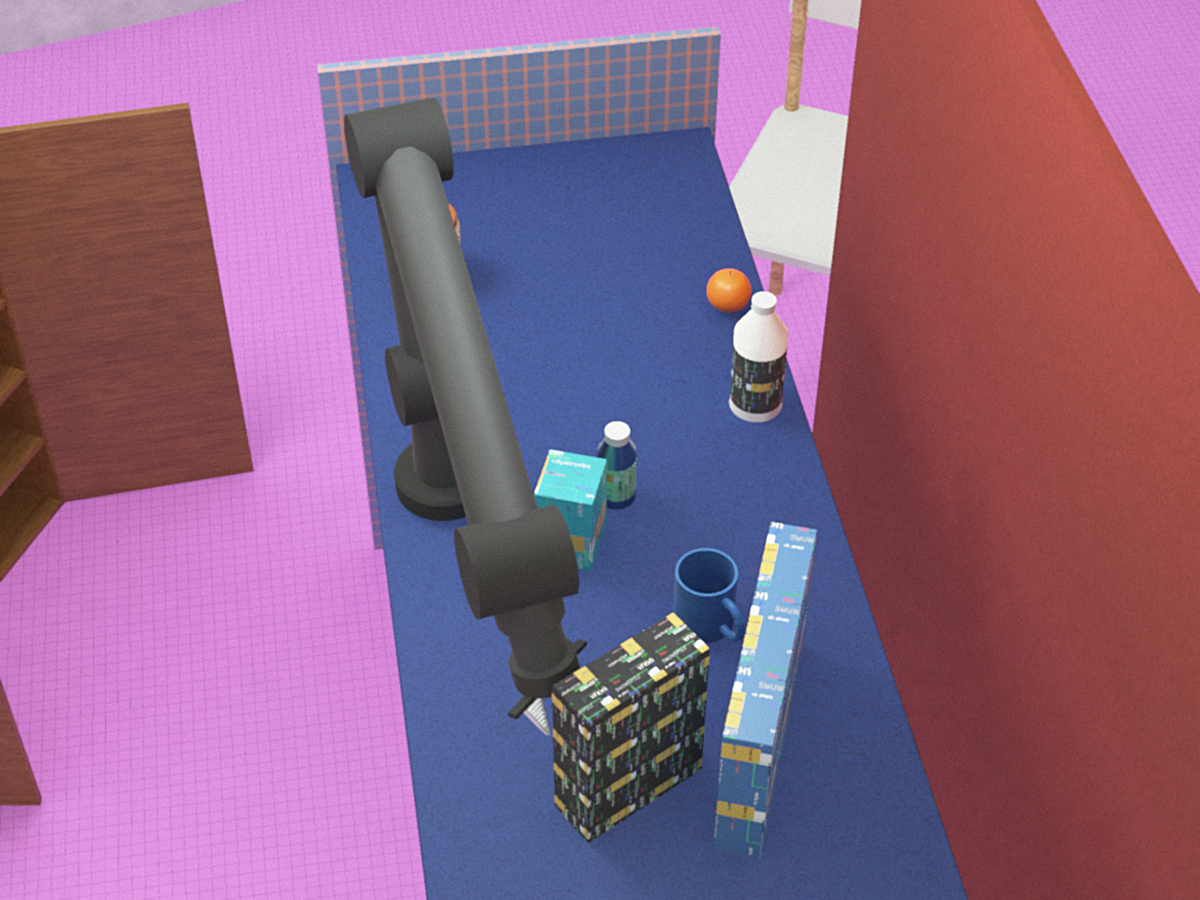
how far away is the mug at pixel (708,595) from the camera in this shot

About 7.6 feet

Between the bottle at pixel (619,465) and the box at pixel (764,690), how far is it?

About 1.6 feet

Tell me the distance from the camera to the box at pixel (764,690).

About 6.8 feet

How far does the camera sit from the bottle at pixel (619,465)?

About 8.1 feet

Looking at this photo, what's the depth of the spot at pixel (667,603)?

About 7.9 feet

The spot at pixel (601,592) closer than 10 feet to the lens?

Yes

Is the spot at pixel (576,511) or the spot at pixel (190,606) the nearer one?

The spot at pixel (576,511)

